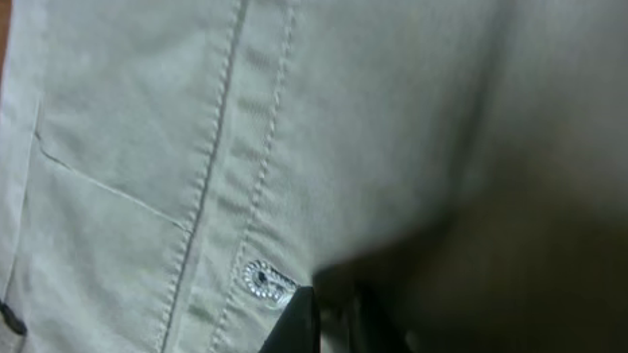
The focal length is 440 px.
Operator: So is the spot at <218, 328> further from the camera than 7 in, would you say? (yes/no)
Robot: No
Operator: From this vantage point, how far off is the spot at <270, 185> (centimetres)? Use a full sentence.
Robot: In this image, the depth of the spot at <270, 185> is roughly 10.6 cm.
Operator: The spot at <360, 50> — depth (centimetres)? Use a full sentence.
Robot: The spot at <360, 50> appears at a camera distance of 9.5 cm.
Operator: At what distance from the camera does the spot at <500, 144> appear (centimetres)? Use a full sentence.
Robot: The estimated depth of the spot at <500, 144> from the camera is 8.2 cm.
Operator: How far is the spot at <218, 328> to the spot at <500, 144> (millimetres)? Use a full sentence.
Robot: The spot at <218, 328> and the spot at <500, 144> are 83 mm apart.
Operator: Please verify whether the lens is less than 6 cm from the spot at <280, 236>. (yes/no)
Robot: No
